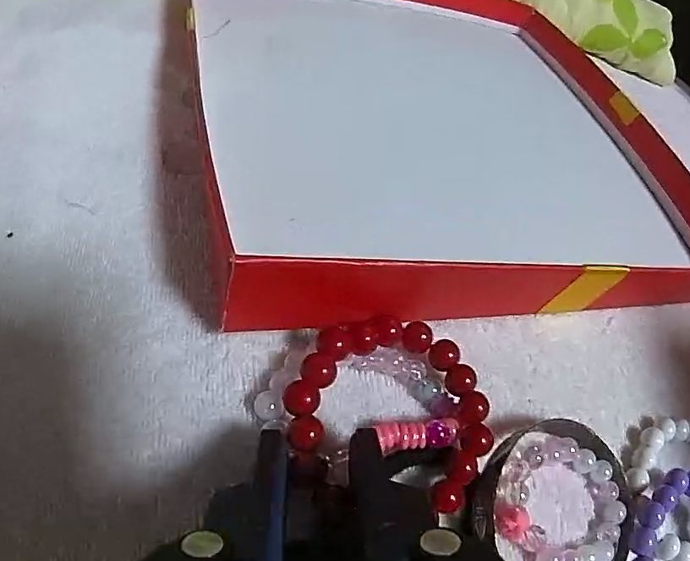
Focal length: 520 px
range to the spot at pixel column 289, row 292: 13.3 cm
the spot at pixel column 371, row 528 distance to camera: 8.3 cm
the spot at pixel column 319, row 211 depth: 17.6 cm
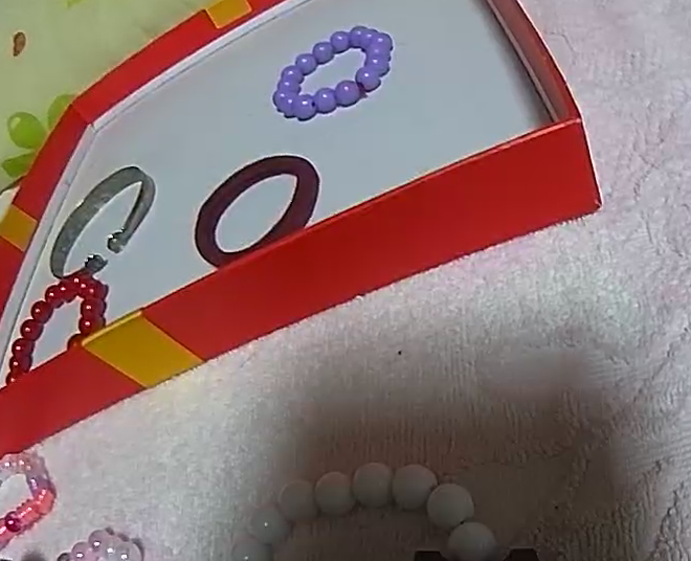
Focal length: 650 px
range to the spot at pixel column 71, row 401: 20.3 cm
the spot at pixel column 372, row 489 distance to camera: 13.8 cm
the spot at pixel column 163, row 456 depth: 18.0 cm
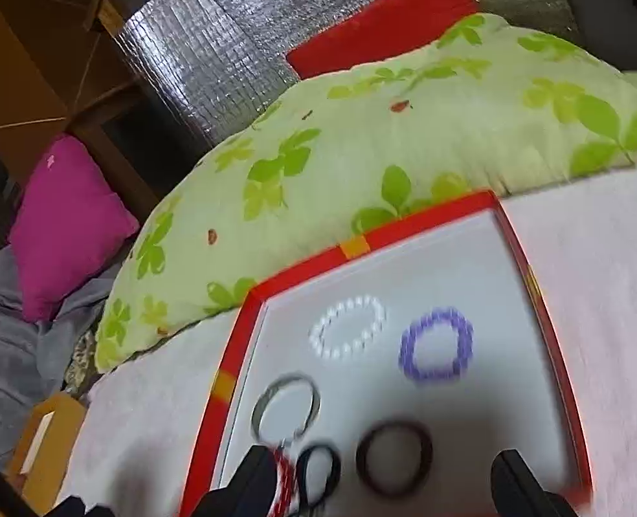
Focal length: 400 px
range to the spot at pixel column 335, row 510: 19.9 cm
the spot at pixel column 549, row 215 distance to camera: 29.9 cm
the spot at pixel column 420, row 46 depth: 70.5 cm
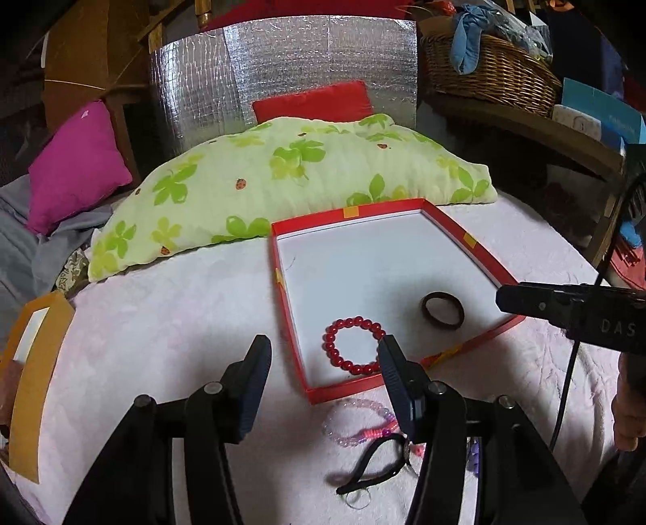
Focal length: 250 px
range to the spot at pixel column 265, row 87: 67.9 cm
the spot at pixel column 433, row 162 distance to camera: 39.8 cm
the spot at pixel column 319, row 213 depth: 37.0 cm
